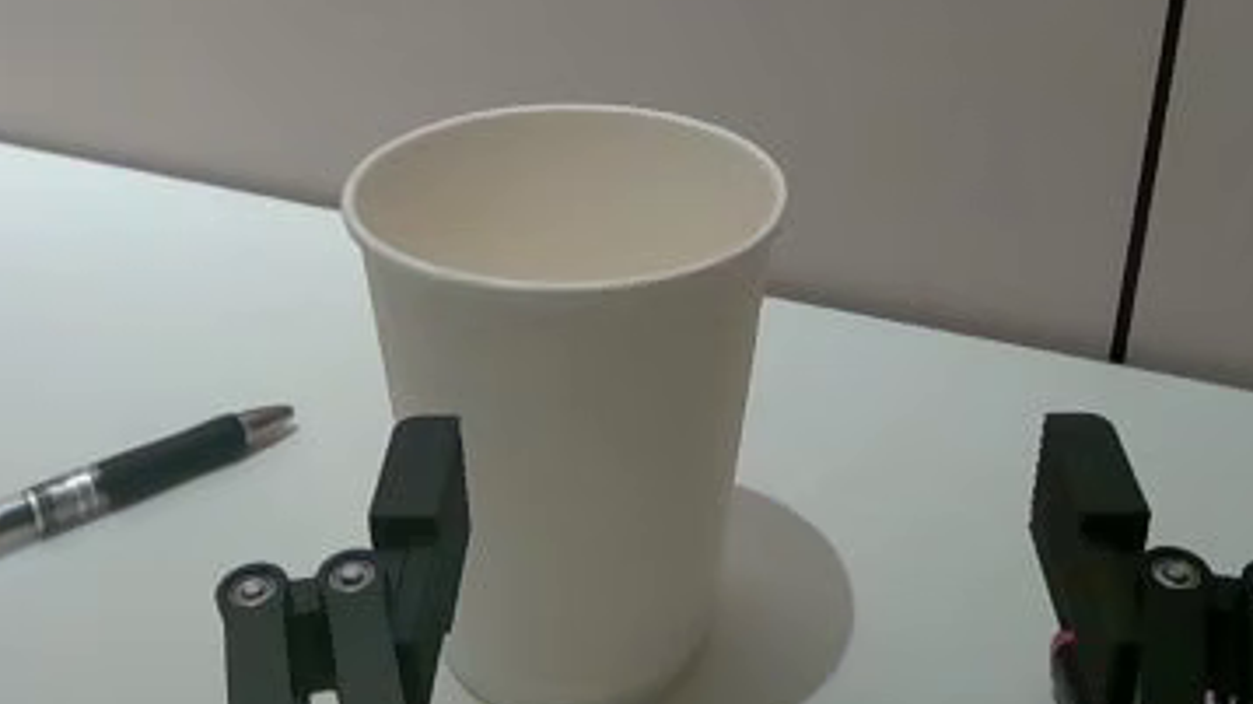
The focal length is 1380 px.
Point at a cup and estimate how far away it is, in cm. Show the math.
Location: (561, 253)
Endpoints: (542, 105), (675, 674)
Span in pixels = √((675 − 542)² + (674 − 105)²) = 584 px
Real span ≈ 12.8 cm
Depth = focal length × real span ÷ span in pixels = 1380 × 12.8 ÷ 584 = 30.2 cm
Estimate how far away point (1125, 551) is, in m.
0.154
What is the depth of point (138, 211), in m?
0.520
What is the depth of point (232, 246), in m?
0.495
